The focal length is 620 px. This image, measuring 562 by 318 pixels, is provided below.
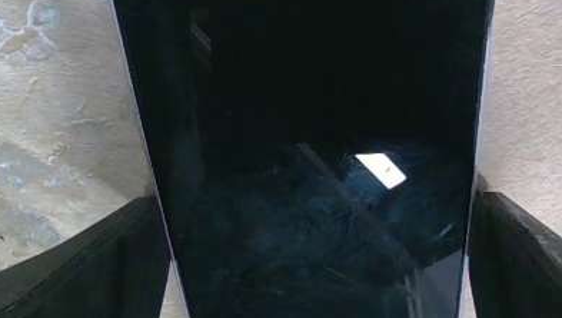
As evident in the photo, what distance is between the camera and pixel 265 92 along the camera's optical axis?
12.3cm

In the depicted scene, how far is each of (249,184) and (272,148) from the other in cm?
1.1

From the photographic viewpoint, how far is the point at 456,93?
0.120 m

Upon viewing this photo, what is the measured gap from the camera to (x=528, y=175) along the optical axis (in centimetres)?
14.3

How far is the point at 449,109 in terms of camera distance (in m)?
0.122

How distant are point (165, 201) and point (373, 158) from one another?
0.047 metres

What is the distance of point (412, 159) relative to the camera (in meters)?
0.131

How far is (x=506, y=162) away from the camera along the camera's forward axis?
141mm

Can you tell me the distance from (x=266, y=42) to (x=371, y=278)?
2.67 inches

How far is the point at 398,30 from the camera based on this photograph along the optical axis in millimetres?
112

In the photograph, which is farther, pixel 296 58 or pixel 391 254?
pixel 391 254

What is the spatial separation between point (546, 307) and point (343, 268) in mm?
62

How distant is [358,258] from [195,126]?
0.168 ft

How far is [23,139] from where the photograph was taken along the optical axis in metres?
0.145

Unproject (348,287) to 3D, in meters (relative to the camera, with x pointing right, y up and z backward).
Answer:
(0.017, -0.031, -0.155)

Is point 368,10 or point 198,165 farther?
point 198,165

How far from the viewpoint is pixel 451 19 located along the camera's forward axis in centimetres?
11.0

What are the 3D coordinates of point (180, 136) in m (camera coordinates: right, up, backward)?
(-0.020, 0.005, -0.131)

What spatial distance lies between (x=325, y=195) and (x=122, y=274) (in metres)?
0.045

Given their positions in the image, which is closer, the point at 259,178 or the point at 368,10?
the point at 368,10

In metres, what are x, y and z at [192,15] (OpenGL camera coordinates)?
(-0.016, 0.026, -0.113)
